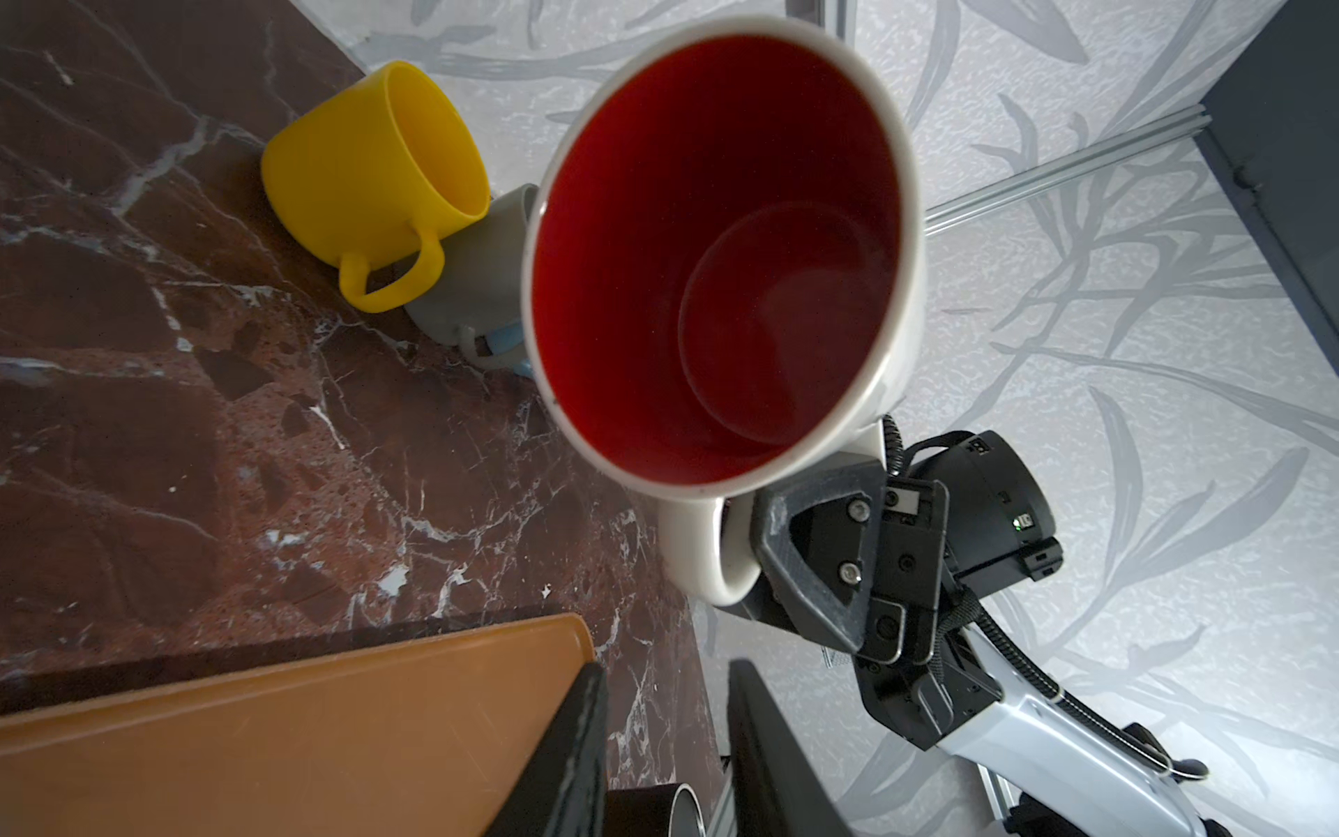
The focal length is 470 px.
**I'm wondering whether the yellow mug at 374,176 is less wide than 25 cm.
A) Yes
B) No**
A) Yes

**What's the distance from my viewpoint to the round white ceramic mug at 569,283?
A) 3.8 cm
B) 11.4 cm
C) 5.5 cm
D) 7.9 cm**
B) 11.4 cm

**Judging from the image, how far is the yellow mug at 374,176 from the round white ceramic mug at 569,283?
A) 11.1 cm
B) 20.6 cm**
B) 20.6 cm

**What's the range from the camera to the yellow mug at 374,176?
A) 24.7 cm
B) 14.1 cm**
A) 24.7 cm

